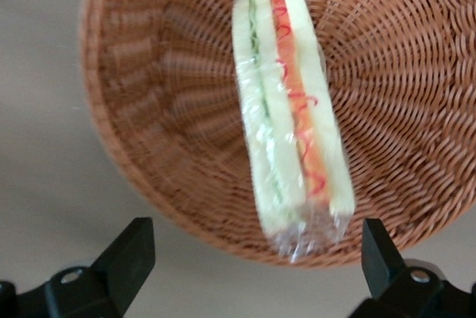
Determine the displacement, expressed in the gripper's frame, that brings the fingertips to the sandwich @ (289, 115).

Right: 14mm, up: 45mm, forward: 34mm

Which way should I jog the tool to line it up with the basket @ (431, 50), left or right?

Right

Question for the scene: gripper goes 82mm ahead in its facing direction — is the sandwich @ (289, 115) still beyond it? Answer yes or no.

No

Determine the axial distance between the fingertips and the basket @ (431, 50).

115mm

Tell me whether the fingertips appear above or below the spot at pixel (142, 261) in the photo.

Above

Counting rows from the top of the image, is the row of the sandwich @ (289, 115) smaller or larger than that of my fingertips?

Smaller

